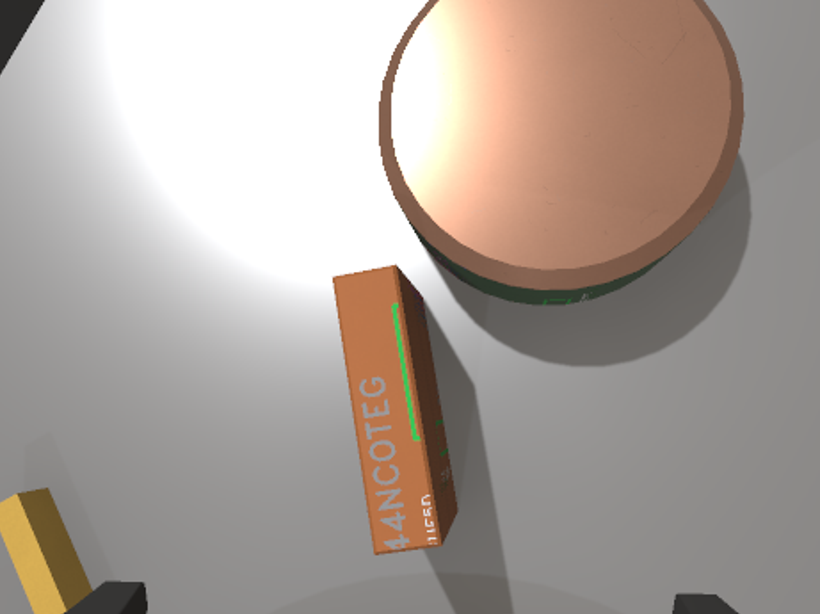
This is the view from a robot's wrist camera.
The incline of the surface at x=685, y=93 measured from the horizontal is 0°.
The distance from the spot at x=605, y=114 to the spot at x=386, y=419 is 3 in.
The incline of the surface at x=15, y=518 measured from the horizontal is 1°.
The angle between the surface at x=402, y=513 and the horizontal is 0°.
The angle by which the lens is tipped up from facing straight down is 11°.
